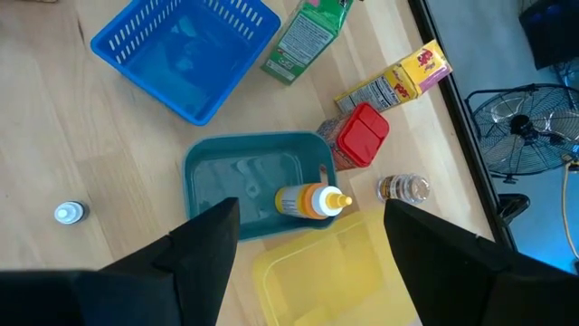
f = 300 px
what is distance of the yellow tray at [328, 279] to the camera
14.4 in
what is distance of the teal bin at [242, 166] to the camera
13.2 in
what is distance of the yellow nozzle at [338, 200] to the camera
10.1 in
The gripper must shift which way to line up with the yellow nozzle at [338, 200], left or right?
right
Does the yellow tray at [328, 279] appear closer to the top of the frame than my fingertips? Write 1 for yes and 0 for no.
0
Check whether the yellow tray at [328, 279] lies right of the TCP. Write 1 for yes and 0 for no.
1
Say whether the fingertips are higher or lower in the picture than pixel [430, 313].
higher
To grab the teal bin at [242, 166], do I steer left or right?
left
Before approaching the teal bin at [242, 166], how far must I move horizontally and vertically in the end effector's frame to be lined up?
left: 2.5 in, then down: 2.6 in
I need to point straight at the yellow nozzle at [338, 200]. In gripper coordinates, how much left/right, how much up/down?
right: 1.3 in, then down: 2.6 in
